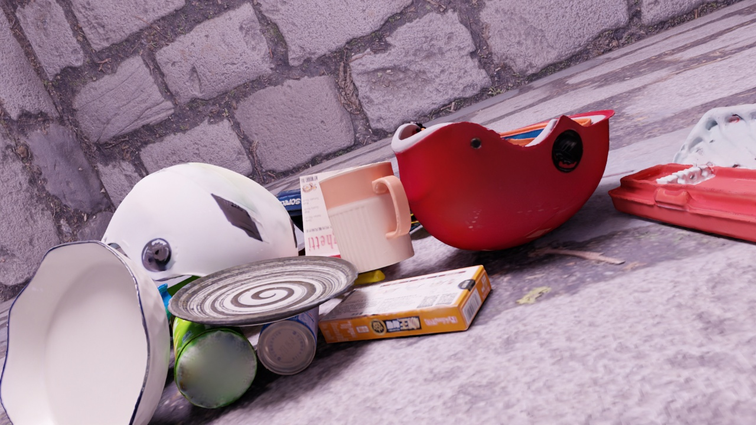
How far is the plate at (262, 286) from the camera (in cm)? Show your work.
Opposite edges: (169, 310), (357, 273)
Real span ~ 18.5 cm
Span in the image = sqrt((357 - 169)**2 + (310 - 273)**2) = 192 px
Focal length ~ 540 px
Distance = focal length * real span / span in the image = 540 * 18.5 / 192 = 52.0 cm
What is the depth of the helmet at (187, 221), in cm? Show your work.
Opposite edges: (100, 241), (280, 201)
Real span ~ 24.4 cm
Span in the image = sqrt((280 - 100)**2 + (241 - 201)**2) = 184 px
Distance = focal length * real span / span in the image = 540 * 24.4 / 184 = 71.6 cm
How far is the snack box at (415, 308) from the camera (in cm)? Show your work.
Opposite edges: (318, 325), (488, 294)
Real span ~ 16.3 cm
Span in the image = sqrt((488 - 318)**2 + (325 - 294)**2) = 173 px
Distance = focal length * real span / span in the image = 540 * 16.3 / 173 = 50.9 cm
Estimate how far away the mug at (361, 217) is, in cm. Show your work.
Opposite edges: (356, 167), (386, 266)
Real span ~ 11.0 cm
Span in the image = sqrt((386 - 356)**2 + (266 - 167)**2) = 103 px
Distance = focal length * real span / span in the image = 540 * 11.0 / 103 = 57.7 cm
